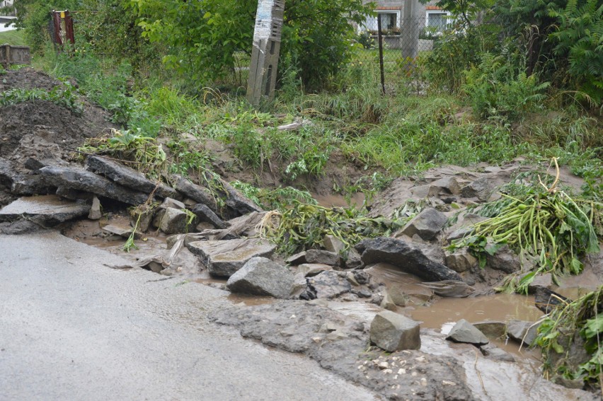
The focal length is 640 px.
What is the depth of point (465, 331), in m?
4.016
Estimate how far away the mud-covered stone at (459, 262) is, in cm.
543.4
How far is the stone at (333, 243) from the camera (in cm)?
582.8
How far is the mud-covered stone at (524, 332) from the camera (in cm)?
409.8
